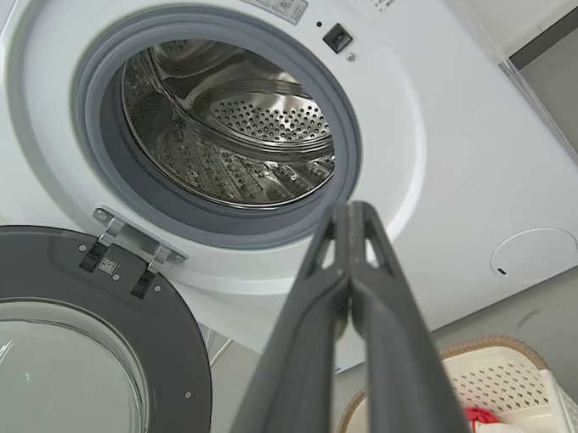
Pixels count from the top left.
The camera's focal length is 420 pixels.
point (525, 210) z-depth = 489 millimeters
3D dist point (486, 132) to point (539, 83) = 587 millimeters
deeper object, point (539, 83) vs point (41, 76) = point (539, 83)
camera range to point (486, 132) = 423 millimeters
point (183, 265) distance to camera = 680 millimeters
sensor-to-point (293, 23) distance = 399 millimeters
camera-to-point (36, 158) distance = 567 millimeters
